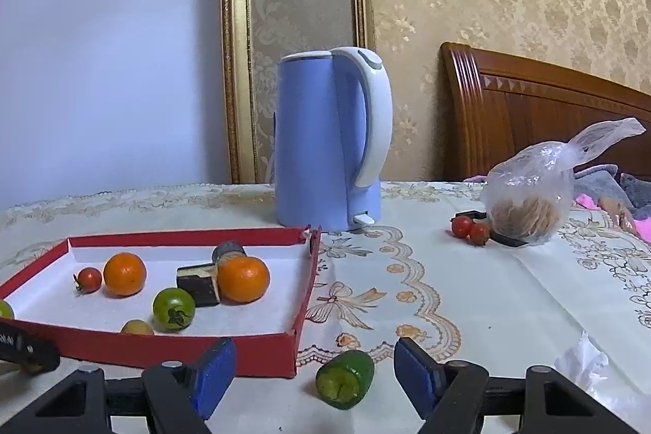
**Question:** In the real world, how wide is the green fruit seen at [346, 379]? [centimetres]
**Answer:** Probably around 4 cm.

**Question:** So how far away from us is the green fruit seen at [346, 379] in this picture? [centimetres]
**Answer:** The green fruit seen at [346, 379] sits about 21 cm away.

